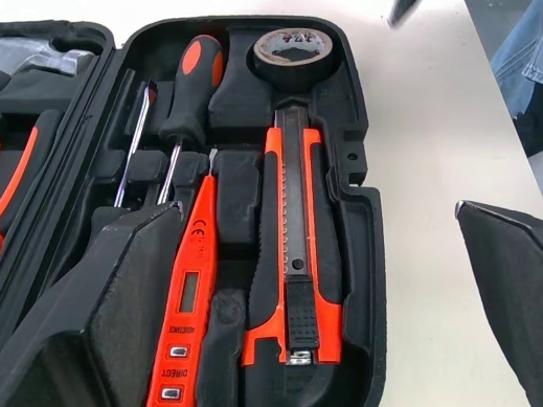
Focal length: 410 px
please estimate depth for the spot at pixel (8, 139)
Roughly 23.5 cm from the viewpoint.
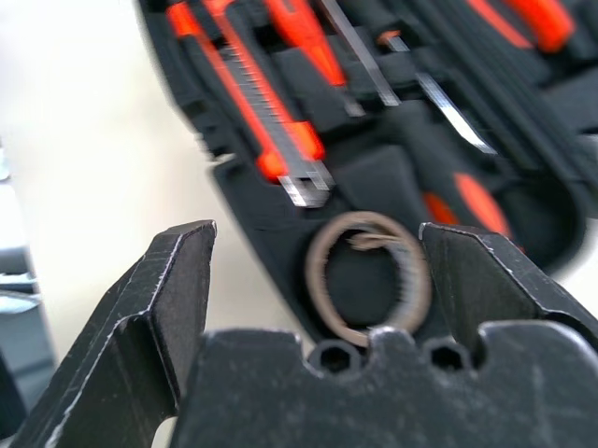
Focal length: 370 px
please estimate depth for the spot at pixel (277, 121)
Roughly 18.5 cm from the viewpoint.
